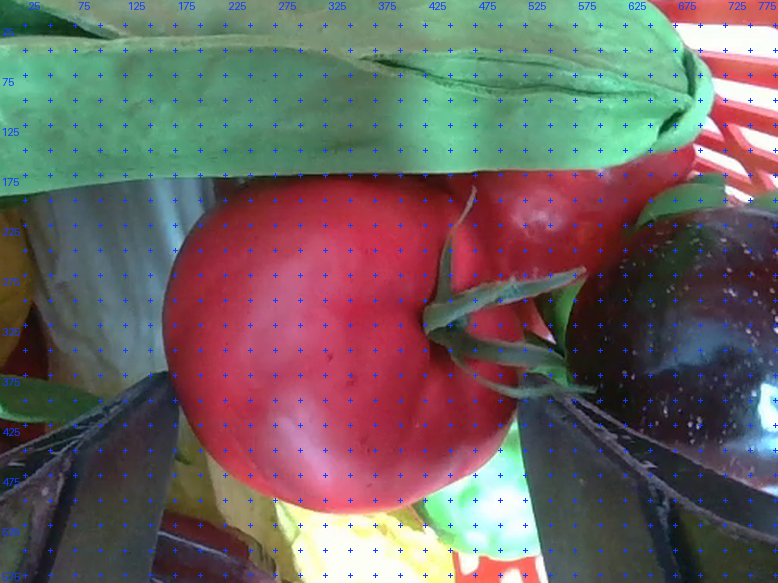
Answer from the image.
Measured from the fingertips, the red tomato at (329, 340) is 32mm away.
